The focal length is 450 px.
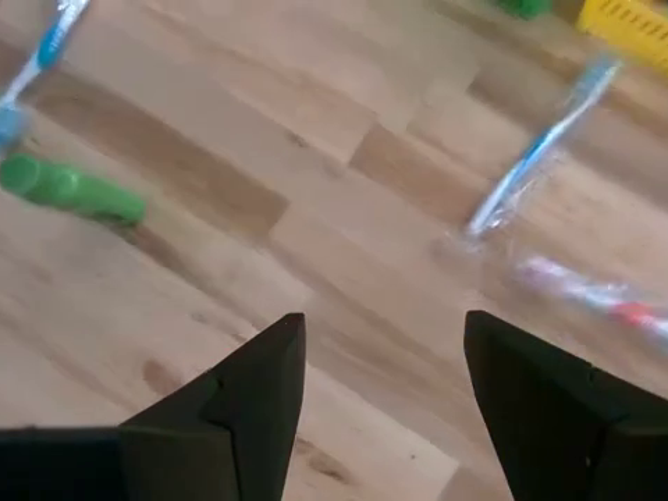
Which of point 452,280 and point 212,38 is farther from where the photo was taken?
point 212,38

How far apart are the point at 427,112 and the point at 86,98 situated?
0.257 meters

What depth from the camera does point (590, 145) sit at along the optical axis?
31.6 centimetres

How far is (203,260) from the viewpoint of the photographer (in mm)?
326

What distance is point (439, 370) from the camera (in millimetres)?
306

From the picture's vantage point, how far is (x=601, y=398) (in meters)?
0.062

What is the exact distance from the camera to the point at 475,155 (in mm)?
322

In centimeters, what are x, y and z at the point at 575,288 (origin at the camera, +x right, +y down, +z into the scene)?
(16.7, 2.6, 30.5)

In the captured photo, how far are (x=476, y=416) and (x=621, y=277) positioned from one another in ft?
0.456

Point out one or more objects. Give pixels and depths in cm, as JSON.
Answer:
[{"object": "wrapped toothbrush", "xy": [549, 146], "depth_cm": 31.7}]

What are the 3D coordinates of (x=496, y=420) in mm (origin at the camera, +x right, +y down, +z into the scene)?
(33, 35, 90)

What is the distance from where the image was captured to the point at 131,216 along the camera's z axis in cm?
32.0

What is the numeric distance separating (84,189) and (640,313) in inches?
14.36

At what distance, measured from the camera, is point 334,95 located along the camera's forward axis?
0.334m

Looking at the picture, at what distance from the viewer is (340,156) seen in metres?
0.329

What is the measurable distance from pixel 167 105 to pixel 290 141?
0.320ft

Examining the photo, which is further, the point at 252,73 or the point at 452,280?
the point at 252,73
